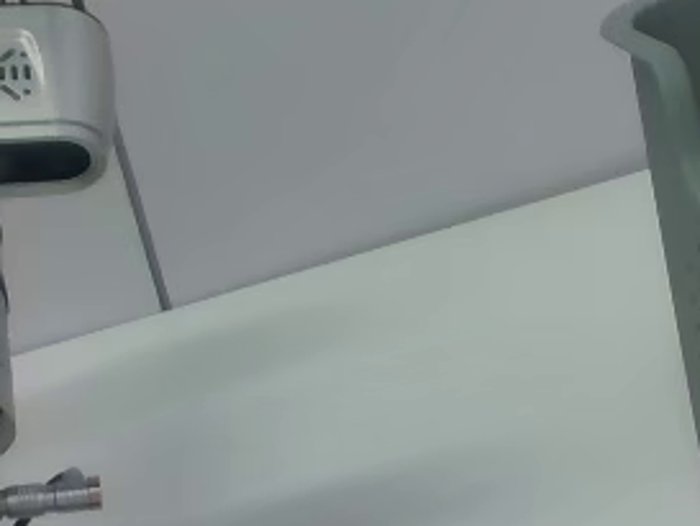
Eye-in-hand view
Next: point column 491, row 203 or point column 670, row 234, which is closer to the camera? point column 670, row 234
Next: point column 457, row 180 or point column 639, row 386, which is closer to the camera? point column 639, row 386
Point column 639, row 386 and point column 457, row 180: distance? Use inches. 10.5
Point column 185, row 8 — depth? Use inches. 34.0
What's the z-distance of point column 344, row 201 from the camera? Use inches. 36.3
Depth to point column 439, row 247, please. Use inches. 35.7
